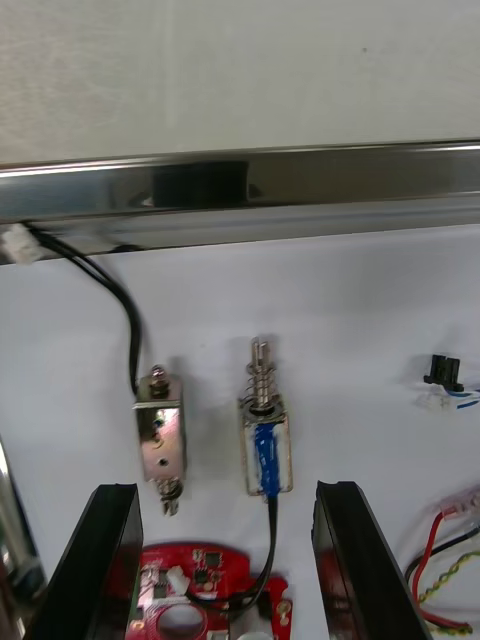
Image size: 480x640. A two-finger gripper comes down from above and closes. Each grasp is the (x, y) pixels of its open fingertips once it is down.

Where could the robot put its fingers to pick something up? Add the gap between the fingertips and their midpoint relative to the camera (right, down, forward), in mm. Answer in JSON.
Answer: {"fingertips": [[207, 423], [318, 414]], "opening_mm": 38, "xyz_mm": [11, 36, 132]}

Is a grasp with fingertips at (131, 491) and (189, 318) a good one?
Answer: Yes

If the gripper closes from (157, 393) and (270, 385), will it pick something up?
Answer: No

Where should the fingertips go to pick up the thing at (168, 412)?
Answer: [[103, 411], [217, 401]]

